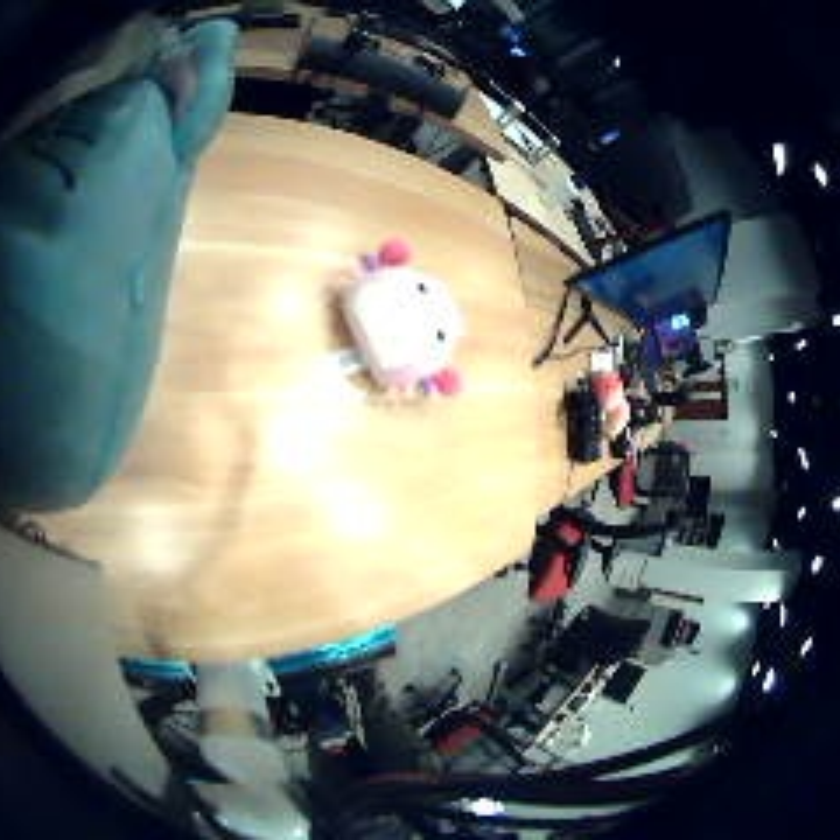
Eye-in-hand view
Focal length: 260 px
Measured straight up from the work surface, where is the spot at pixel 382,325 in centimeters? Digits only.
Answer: 7.1
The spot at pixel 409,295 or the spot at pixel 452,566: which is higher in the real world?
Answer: spot at pixel 409,295
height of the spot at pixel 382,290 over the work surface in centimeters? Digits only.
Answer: 7.7
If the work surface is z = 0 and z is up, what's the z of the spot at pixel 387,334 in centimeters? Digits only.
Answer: 7.2
